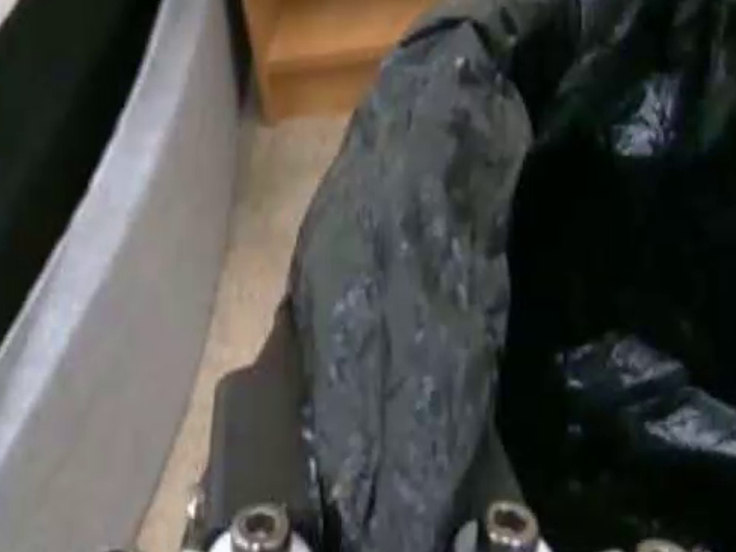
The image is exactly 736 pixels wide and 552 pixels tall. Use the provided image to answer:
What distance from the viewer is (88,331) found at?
0.531 meters

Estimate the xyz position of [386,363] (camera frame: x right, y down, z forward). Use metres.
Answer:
(0.002, 0.009, 0.105)

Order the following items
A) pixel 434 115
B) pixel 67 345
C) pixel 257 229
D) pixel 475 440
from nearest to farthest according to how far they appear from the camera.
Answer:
pixel 475 440 → pixel 434 115 → pixel 67 345 → pixel 257 229

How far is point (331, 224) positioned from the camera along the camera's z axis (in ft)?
0.398

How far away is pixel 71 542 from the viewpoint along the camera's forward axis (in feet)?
1.694

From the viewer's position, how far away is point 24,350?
0.496m

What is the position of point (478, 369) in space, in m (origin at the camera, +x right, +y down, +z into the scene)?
(0.015, 0.010, 0.105)

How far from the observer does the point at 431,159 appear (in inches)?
4.71

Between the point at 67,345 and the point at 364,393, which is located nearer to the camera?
the point at 364,393

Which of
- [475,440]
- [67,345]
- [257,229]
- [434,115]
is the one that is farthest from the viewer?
[257,229]

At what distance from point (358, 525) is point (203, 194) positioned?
68.1 cm

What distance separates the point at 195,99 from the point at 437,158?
65.3 centimetres

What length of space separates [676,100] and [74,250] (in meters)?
0.485

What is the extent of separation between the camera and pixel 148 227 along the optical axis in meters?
0.618

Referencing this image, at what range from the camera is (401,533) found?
9.4 cm

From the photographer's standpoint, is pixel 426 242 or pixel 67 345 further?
pixel 67 345

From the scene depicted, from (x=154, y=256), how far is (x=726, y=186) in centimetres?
52.2

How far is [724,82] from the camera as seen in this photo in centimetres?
16.8

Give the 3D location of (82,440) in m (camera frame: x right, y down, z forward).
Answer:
(-0.213, 0.092, 0.524)

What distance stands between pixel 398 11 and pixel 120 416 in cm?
54.2

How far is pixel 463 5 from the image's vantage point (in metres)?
0.145

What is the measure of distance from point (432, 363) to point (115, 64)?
641 mm
